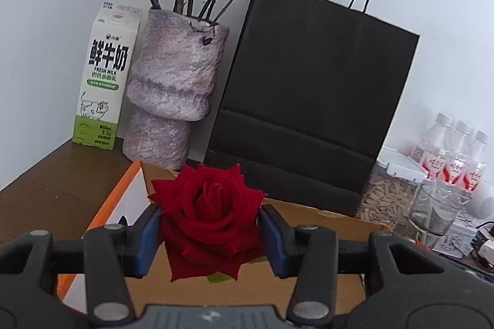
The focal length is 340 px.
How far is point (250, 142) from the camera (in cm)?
48.5
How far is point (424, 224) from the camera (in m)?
0.446
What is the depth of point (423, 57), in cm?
52.4
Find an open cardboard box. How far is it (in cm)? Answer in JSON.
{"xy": [264, 295], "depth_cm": 31.4}
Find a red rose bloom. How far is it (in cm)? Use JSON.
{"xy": [210, 224], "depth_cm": 12.6}
